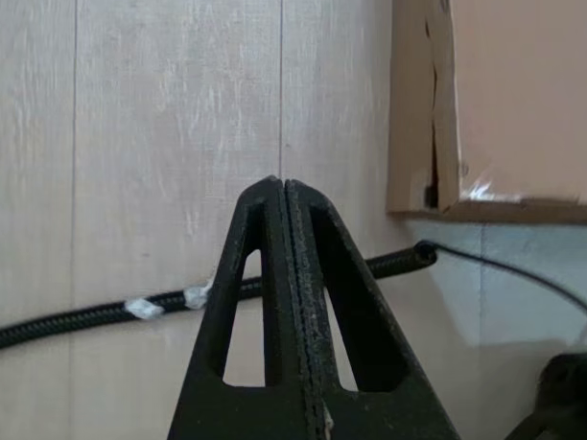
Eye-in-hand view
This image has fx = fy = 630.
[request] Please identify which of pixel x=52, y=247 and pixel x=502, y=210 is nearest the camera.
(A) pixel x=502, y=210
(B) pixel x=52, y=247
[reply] A
